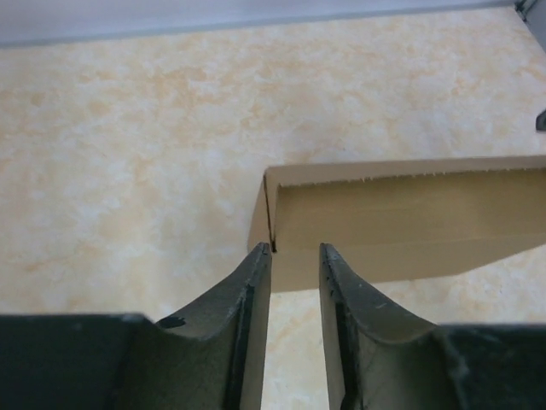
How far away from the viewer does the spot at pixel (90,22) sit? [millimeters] 523
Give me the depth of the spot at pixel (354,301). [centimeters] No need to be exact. 9
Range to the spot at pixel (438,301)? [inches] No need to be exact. 17
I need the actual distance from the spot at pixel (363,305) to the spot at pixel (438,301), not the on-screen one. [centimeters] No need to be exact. 41
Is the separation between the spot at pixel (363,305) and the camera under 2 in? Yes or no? no
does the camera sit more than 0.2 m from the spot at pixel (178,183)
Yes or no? yes
